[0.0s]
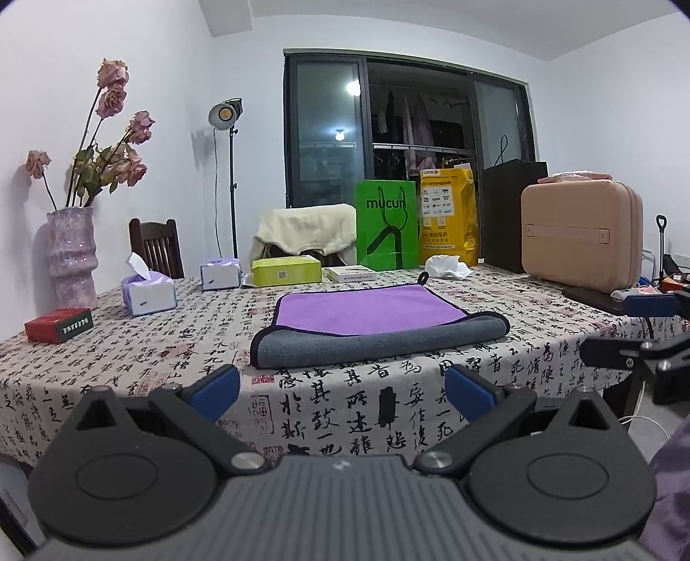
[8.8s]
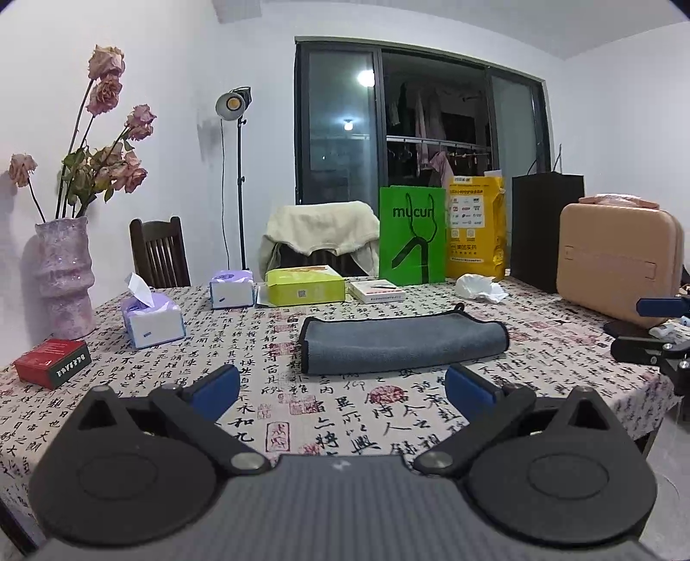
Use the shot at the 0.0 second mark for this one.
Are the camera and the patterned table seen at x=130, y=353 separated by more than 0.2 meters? Yes.
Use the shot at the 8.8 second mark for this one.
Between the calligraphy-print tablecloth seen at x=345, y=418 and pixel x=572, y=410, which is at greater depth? The calligraphy-print tablecloth seen at x=345, y=418, by depth.
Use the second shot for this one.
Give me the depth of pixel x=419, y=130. The camera is 2.96 meters from pixel x=419, y=130.
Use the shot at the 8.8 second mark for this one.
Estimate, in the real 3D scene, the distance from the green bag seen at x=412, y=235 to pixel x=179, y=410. Estimated: 0.83 meters.
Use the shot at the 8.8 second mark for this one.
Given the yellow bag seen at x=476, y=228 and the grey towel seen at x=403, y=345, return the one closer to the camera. The grey towel is in front.
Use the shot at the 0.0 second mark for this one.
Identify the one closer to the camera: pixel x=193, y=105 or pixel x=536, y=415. Pixel x=536, y=415 is closer to the camera.
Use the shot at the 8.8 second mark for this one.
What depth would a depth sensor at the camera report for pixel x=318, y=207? Pixel x=318, y=207 sits about 1.68 meters away.
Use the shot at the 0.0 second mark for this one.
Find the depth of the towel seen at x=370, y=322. It's roughly 0.44 meters from the lens.
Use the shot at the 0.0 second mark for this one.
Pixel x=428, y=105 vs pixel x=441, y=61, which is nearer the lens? I'd say pixel x=441, y=61.
